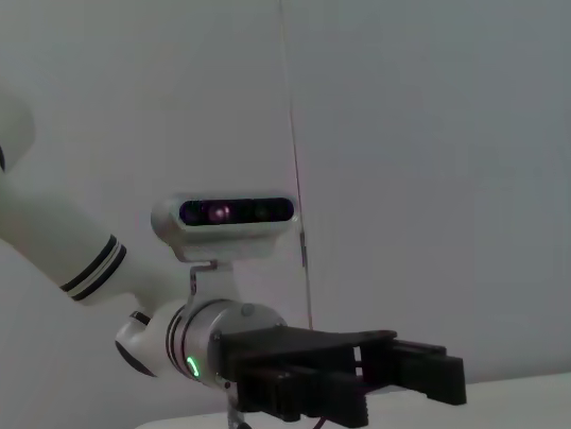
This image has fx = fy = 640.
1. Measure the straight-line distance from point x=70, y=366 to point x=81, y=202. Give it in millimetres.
176
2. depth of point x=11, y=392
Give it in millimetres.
676
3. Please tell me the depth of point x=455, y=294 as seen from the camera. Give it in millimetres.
728
